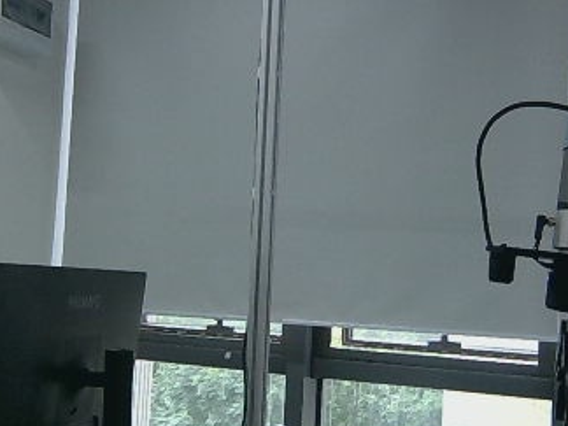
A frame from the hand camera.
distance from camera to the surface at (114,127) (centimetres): 288
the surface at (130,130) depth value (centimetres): 286
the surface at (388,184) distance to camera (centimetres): 258
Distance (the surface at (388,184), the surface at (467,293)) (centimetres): 42
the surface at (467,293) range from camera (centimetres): 248
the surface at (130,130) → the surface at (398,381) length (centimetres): 128
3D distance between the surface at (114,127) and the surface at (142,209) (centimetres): 32
